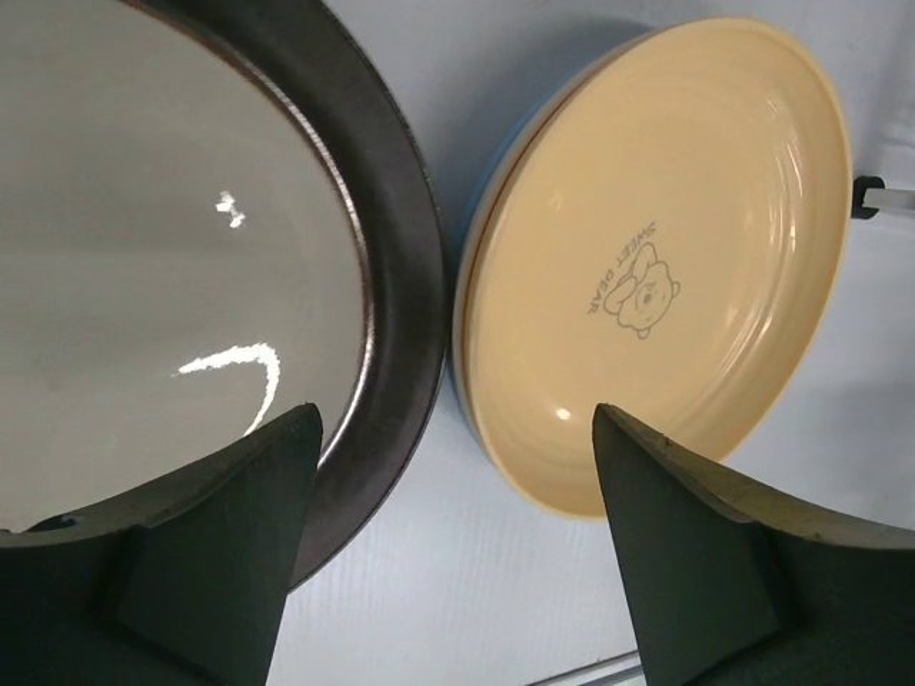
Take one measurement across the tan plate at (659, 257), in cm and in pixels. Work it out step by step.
True size ~ 18.8 cm
Edges: (538, 502), (774, 30)
Size in the image = sqrt((774 - 538)**2 + (502 - 30)**2) = 528 px
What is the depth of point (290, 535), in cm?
12.5
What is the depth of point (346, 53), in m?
0.145
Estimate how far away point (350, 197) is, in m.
0.167
